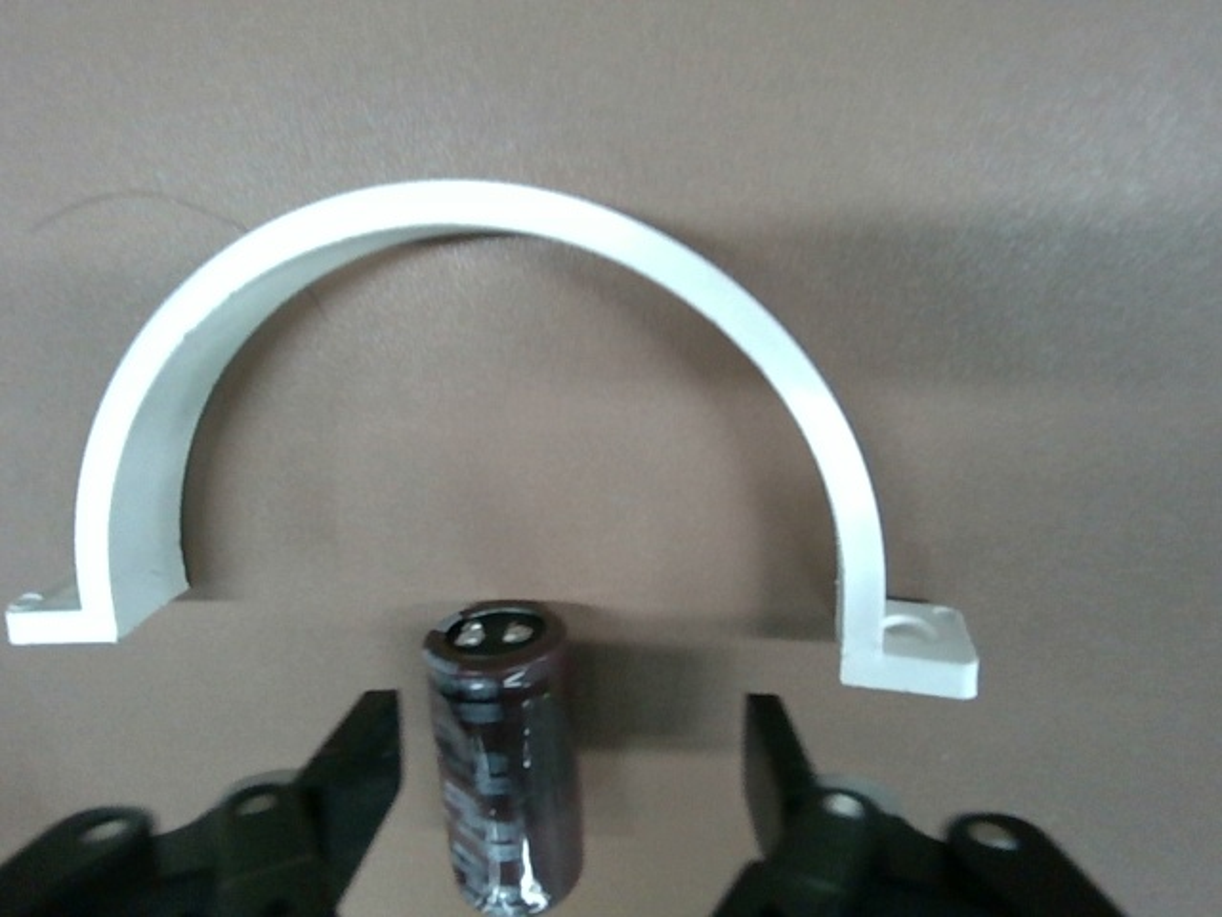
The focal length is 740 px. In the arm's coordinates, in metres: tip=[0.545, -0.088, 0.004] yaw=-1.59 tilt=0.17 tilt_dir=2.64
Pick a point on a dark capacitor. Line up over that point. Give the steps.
Dark capacitor: at (501, 755)
Spot straight below the gripper: (570, 746)
Error right in the picture ≈ -0.012 m
Error up in the picture ≈ 0.008 m
Picture right, in the arm's axes = (cos(yaw), sin(yaw)) = (cos(-1.59), sin(-1.59)) = (-0.019, -1.000)
Picture up, in the arm's axes = (-sin(yaw), cos(yaw)) = (1.000, -0.019)
Move = error right * picture right + error up * picture up = -0.012 * (-0.019, -1.000) + 0.008 * (1.000, -0.019) = (0.008, 0.012) m
New position = tip + move = (0.545, -0.088) + (0.008, 0.012) = (0.553, -0.076) m
Length of the move = sqrt(0.008^2 + 0.012^2) = 0.014 m
Lined up before moving (within 0.02 m)? 0.014 < 0.02, so yes
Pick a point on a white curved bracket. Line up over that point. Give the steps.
White curved bracket: at (478, 220)
Spot straight below the gripper: (570, 746)
Error right in the picture ≈ -0.010 m
Error up in the picture ≈ 0.111 m
Picture right, in the arm's axes = (cos(yaw), sin(yaw)) = (cos(-1.59), sin(-1.59)) = (-0.019, -1.000)
Picture up, in the arm's axes = (-sin(yaw), cos(yaw)) = (1.000, -0.019)
Move = error right * picture right + error up * picture up = -0.010 * (-0.019, -1.000) + 0.111 * (1.000, -0.019) = (0.111, 0.008) m
New position = tip + move = (0.545, -0.088) + (0.111, 0.008) = (0.656, -0.080) m
Length of the move = sqrt(0.111^2 + 0.008^2) = 0.111 m
Lined up before moving (within 0.02 m)? 0.111 >= 0.02, so no
